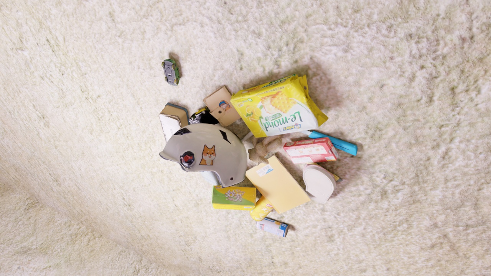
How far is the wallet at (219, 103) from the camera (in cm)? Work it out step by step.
Edge pixels: (213, 92), (232, 123)
Physical span ≈ 11.1 cm
Span in the image = √((232 - 213)² + (123 - 92)²) = 36 px
Focal length ≈ 350 px
Depth = focal length · physical span / span in the image = 350 · 11.1 / 36 = 107.9 cm
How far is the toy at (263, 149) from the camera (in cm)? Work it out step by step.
Edge pixels: (279, 135), (257, 164)
Physical span ≈ 11.9 cm
Span in the image = √((279 - 257)² + (164 - 135)²) = 36 px
Depth = focal length · physical span / span in the image = 350 · 11.9 / 36 = 115.7 cm
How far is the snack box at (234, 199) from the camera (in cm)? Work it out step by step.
Edge pixels: (212, 196), (256, 198)
Physical span ≈ 16.4 cm
Span in the image = √((256 - 212)² + (198 - 196)²) = 44 px
Depth = focal length · physical span / span in the image = 350 · 16.4 / 44 = 130.5 cm
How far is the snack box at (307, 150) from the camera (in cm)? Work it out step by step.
Edge pixels: (286, 152), (335, 148)
Physical span ≈ 14.7 cm
Span in the image = √((335 - 286)² + (152 - 148)²) = 49 px
Depth = focal length · physical span / span in the image = 350 · 14.7 / 49 = 105.0 cm
